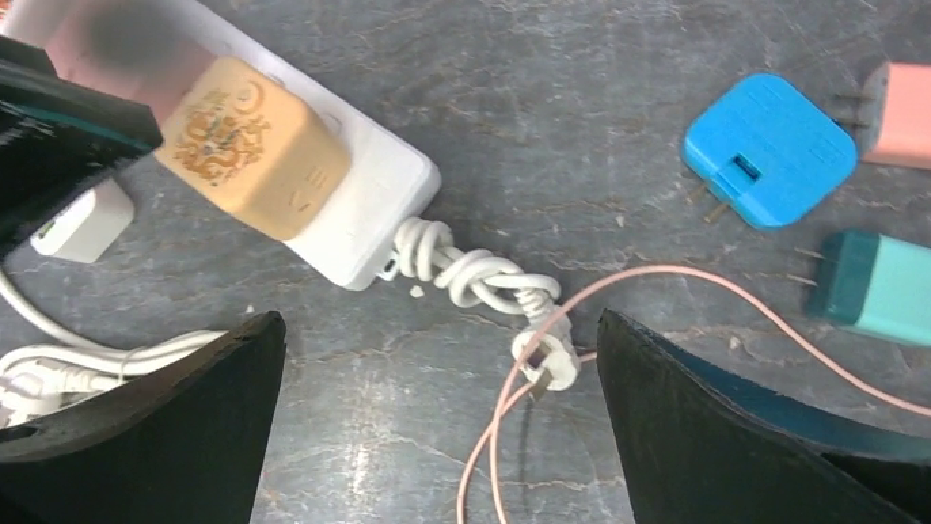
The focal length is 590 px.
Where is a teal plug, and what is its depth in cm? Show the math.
Pixel: (885, 278)
Edge pixels: (871, 336), (896, 239)
Span in pixels = sqrt((896 - 871)^2 + (336 - 239)^2) = 100 px
True span ≈ 4.2 cm
Distance = focal length * true span / span in pixels = 590 * 4.2 / 100 = 24.8 cm
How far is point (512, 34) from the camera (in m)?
0.32
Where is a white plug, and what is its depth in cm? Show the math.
Pixel: (82, 231)
Edge pixels: (54, 255), (126, 195)
Span in pixels = sqrt((126 - 54)^2 + (255 - 195)^2) = 94 px
True span ≈ 5.2 cm
Distance = focal length * true span / span in pixels = 590 * 5.2 / 94 = 32.6 cm
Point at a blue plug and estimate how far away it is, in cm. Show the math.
Pixel: (770, 152)
Edge pixels: (717, 101), (818, 201)
Span in pixels = sqrt((818 - 717)^2 + (201 - 101)^2) = 142 px
True span ≈ 6.4 cm
Distance = focal length * true span / span in pixels = 590 * 6.4 / 142 = 26.6 cm
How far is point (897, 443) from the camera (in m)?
0.07
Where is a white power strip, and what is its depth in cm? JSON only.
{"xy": [390, 186], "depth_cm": 29.2}
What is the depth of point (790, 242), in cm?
27.7
